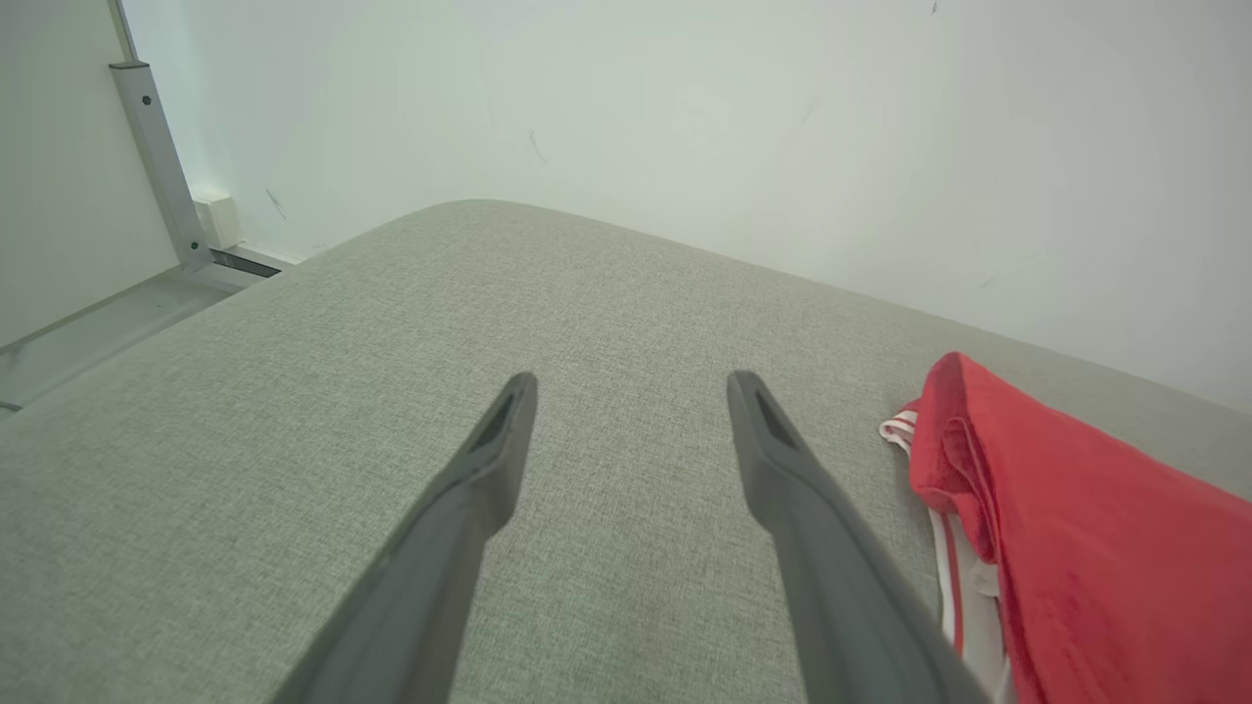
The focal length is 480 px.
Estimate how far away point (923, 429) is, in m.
0.23
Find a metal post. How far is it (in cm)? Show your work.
Position in the image: (148, 148)
Endpoints: (128, 62), (196, 269)
Apparent size = sqrt((196 - 128)^2 + (269 - 62)^2) = 218 px
Physical size ≈ 29.1 cm
Distance = focal length * physical size / apparent size = 480 * 29.1 / 218 = 64.1 cm
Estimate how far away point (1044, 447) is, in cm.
21.7
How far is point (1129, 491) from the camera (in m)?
0.21
